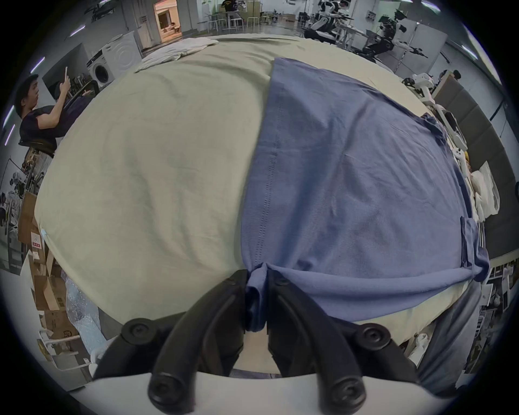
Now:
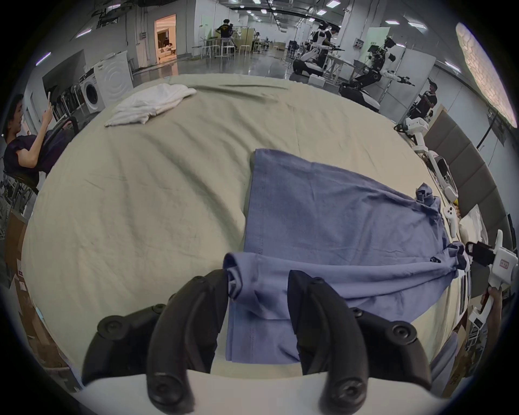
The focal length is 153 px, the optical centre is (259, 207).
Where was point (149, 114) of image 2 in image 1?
[180, 53]
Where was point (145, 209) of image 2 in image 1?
[188, 85]
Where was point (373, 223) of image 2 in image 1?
[376, 106]
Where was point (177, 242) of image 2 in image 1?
[216, 91]
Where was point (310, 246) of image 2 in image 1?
[322, 96]
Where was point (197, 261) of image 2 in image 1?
[233, 96]
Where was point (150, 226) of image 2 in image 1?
[193, 90]
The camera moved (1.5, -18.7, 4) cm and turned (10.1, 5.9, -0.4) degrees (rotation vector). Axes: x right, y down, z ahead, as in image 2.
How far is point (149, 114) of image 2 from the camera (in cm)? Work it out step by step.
In image 1: (180, 53)
Lens distortion: too large to triangulate
Depth by eye ≈ 28.1 cm
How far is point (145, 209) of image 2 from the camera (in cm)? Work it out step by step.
In image 1: (188, 85)
Lens distortion: too large to triangulate
Depth by eye ≈ 17.9 cm
